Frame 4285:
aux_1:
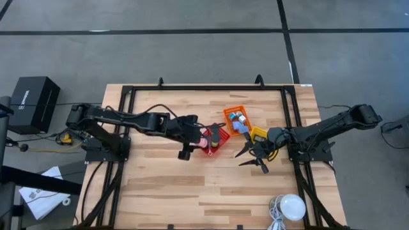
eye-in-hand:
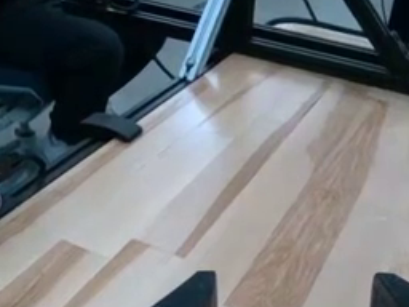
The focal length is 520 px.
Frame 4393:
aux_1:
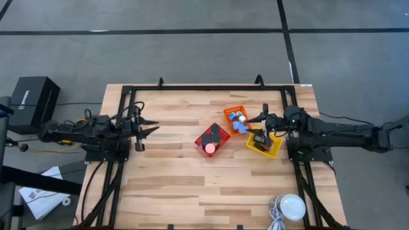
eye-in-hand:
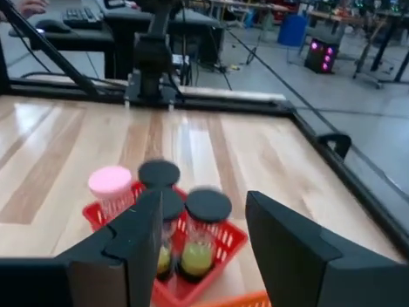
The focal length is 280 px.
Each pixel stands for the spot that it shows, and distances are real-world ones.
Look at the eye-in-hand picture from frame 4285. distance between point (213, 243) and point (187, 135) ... 6.4 inches
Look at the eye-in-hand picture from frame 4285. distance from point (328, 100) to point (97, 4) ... 15.0 inches
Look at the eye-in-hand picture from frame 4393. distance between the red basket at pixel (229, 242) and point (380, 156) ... 105.0 inches
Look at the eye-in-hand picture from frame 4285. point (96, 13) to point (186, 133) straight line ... 14.2 inches
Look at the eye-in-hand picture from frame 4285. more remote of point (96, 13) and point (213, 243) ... point (96, 13)
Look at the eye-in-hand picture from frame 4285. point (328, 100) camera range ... 23.5 inches
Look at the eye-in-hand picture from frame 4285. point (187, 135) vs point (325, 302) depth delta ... 7.3 inches
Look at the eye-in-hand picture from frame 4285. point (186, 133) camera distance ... 20.4 inches
